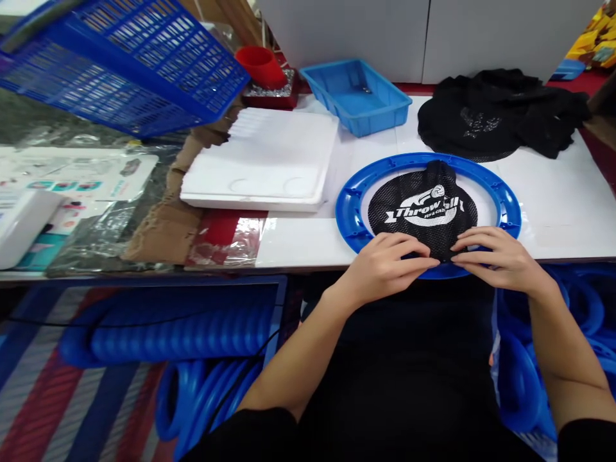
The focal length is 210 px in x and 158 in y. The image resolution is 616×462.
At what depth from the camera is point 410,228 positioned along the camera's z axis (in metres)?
0.298

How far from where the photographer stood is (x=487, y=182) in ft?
0.861

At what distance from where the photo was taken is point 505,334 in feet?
1.333

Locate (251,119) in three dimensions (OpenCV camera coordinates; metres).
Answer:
(-0.082, -0.248, 0.433)

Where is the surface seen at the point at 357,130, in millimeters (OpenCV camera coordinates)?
(84, -248, 391)

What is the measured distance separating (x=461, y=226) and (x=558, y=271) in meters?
0.582

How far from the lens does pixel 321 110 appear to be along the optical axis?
1.492ft

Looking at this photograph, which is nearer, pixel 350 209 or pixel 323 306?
pixel 323 306

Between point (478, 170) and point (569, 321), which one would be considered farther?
point (478, 170)

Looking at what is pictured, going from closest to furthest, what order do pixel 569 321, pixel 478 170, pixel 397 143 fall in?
pixel 569 321
pixel 478 170
pixel 397 143

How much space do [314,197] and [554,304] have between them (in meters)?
0.395

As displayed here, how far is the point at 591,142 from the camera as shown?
0.217 meters

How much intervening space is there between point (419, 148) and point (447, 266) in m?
0.303

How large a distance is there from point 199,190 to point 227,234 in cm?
8.9

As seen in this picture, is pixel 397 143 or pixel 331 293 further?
pixel 397 143

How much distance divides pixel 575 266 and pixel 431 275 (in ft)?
2.123

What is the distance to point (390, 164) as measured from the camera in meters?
0.343

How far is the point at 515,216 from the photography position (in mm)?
227

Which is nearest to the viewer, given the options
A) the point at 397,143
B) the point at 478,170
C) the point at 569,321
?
the point at 569,321

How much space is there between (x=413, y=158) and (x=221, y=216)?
338mm

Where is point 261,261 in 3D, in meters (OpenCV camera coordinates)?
(-0.058, 0.058, 0.372)

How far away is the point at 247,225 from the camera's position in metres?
0.408

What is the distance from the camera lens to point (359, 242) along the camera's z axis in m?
0.314
